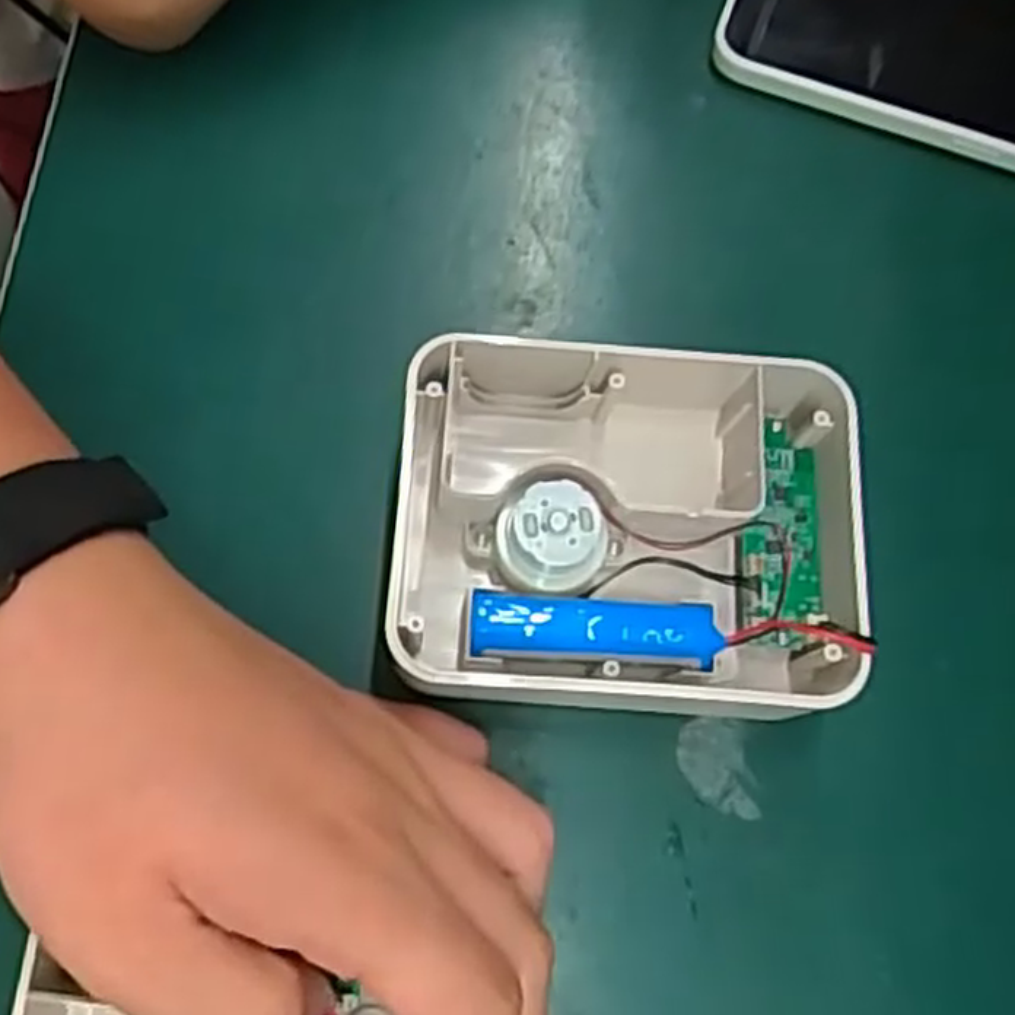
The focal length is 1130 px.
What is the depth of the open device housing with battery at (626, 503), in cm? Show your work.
Edges: (390, 533), (865, 533)
Actual span ≈ 13.7 cm
Span in pixels = 865 - 390 = 475 px
Depth = focal length * actual span / span in pixels = 1130 * 13.7 / 475 = 32.6 cm
